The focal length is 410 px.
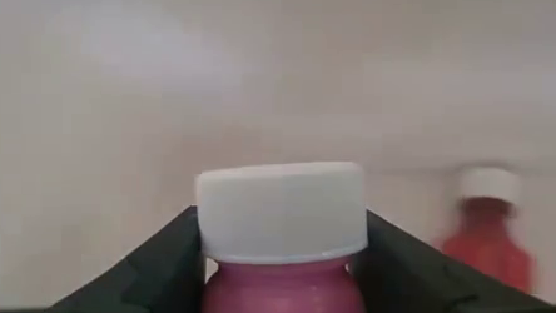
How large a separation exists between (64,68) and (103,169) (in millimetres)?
112

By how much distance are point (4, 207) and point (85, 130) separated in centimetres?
9.2

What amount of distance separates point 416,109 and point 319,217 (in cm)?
19.7

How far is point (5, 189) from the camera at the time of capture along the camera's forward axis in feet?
1.033

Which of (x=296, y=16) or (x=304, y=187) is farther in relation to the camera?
(x=296, y=16)

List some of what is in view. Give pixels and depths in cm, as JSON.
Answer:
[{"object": "small red bottle", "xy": [486, 241], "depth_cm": 21.7}]

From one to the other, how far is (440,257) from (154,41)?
0.303 metres

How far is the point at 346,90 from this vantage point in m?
0.272

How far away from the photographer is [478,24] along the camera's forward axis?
268mm

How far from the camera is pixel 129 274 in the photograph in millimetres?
66

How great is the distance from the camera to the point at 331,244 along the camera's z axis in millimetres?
79

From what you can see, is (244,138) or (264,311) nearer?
(264,311)

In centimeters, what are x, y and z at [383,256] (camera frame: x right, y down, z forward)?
(2.0, 1.9, 8.1)

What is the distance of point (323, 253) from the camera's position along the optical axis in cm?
7.9

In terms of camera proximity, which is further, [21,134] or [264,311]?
[21,134]

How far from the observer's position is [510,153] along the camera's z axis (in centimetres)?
23.4

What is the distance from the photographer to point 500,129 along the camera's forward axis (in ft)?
0.791

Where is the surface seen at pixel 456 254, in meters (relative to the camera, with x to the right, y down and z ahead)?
(0.092, 0.051, 0.219)
